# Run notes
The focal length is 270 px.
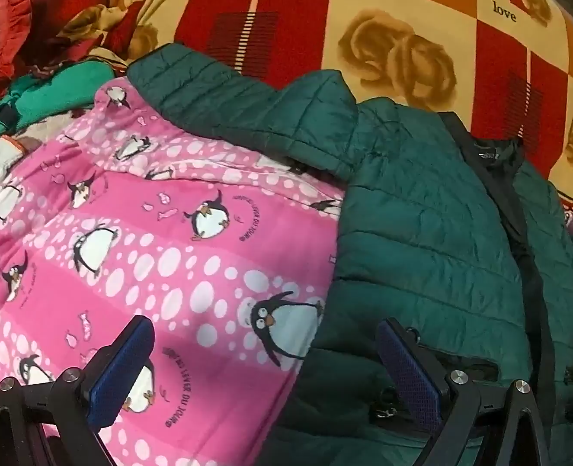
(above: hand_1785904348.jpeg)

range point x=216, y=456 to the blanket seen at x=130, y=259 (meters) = 0.164
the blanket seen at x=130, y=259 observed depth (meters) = 0.192
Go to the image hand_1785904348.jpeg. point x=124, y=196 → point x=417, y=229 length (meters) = 0.283
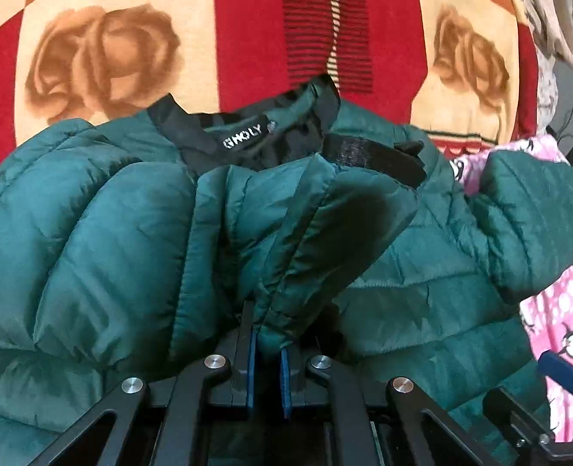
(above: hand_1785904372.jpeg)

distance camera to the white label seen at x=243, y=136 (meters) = 0.216
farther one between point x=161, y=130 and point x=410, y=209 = point x=161, y=130
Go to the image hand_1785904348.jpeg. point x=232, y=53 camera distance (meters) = 0.369
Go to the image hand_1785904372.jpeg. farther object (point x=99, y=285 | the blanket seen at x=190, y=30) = blanket seen at x=190, y=30
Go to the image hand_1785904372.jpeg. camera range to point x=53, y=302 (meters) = 0.068
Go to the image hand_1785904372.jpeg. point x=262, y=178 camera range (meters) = 0.127
